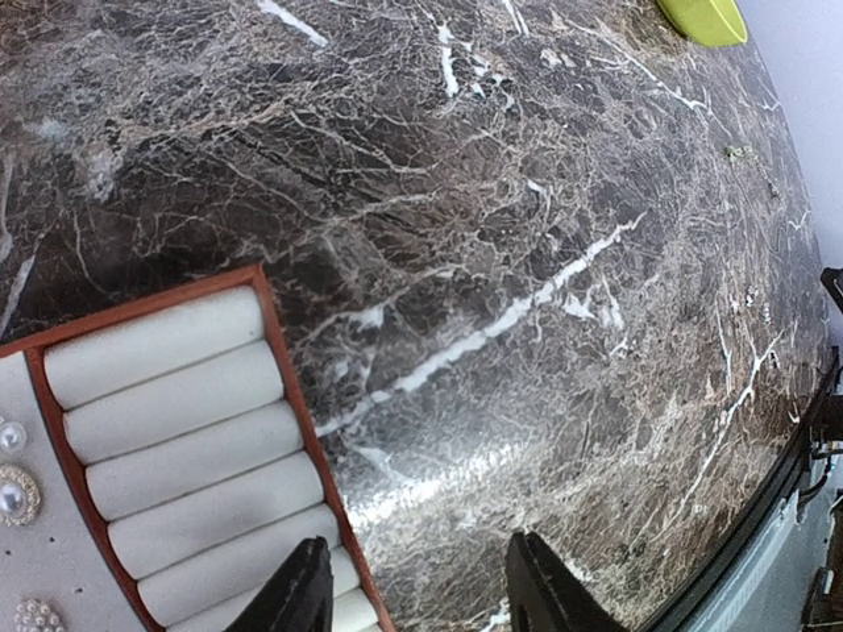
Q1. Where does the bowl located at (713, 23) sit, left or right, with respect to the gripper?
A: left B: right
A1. B

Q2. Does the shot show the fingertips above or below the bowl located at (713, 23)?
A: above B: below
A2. B

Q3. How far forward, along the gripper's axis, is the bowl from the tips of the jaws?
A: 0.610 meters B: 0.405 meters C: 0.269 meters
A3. C

